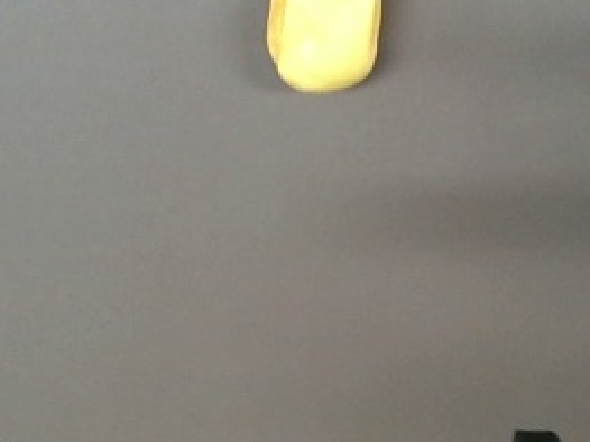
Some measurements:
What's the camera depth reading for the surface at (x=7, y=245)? 20.3 in
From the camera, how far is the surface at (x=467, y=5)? 17.9 in
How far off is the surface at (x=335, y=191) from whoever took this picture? 19.3 in
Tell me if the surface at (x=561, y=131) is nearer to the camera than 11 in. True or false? False
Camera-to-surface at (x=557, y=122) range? 18.5 in
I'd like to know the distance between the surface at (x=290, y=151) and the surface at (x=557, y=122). 5.8 in
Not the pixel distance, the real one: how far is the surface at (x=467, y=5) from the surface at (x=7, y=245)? 11.7 in
